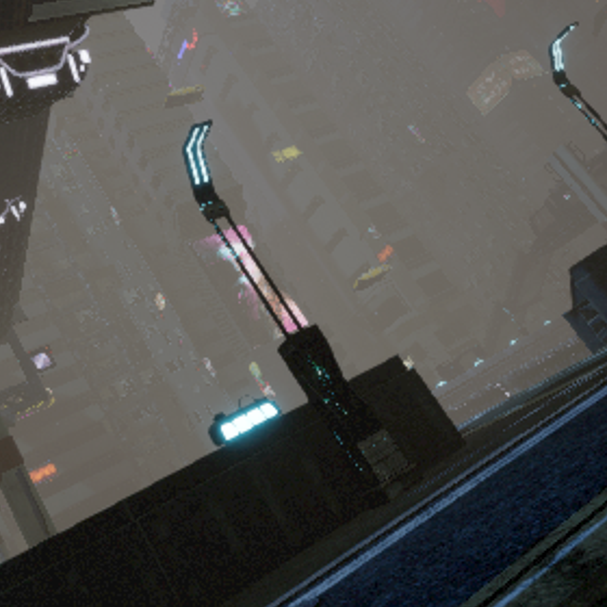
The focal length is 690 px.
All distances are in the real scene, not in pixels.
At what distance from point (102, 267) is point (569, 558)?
7397cm

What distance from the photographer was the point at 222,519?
10384 mm

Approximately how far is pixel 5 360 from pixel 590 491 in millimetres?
63871

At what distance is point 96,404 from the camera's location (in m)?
62.7

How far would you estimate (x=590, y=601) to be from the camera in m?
2.76

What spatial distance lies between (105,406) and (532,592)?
64421 millimetres

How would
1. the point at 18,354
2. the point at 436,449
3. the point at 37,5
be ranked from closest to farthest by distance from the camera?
the point at 436,449
the point at 37,5
the point at 18,354

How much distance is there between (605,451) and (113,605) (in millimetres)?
6690

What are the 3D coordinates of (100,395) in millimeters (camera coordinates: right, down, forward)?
(-20332, 9248, 66522)

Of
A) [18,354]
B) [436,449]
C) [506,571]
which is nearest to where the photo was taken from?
[506,571]

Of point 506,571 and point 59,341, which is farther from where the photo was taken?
point 59,341

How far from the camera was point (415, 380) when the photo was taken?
43.5ft

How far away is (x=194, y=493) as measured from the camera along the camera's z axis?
10374 millimetres

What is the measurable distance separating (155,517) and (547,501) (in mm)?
6524

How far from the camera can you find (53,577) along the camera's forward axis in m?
8.91

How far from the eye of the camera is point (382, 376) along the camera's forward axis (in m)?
13.2

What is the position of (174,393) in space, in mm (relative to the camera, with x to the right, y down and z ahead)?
(-13683, 9460, 71014)

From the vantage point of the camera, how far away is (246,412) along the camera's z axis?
11599mm

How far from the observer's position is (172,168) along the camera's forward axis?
78686 mm

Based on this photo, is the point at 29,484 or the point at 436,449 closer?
the point at 436,449

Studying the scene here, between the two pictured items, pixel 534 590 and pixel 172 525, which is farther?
pixel 172 525

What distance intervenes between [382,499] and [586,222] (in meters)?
68.7

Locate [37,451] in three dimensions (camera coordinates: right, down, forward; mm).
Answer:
(-23807, 13364, 58546)
